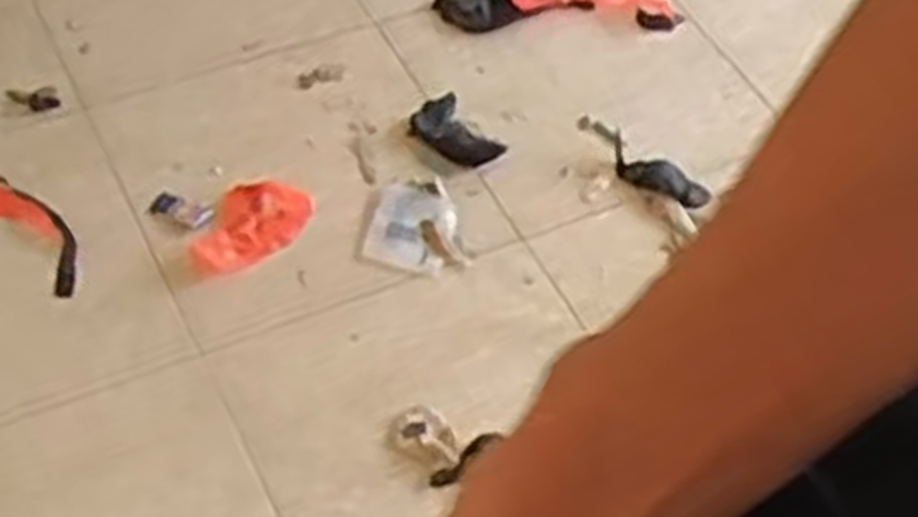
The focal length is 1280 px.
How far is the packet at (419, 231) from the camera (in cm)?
110.3
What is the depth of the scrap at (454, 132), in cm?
116.8
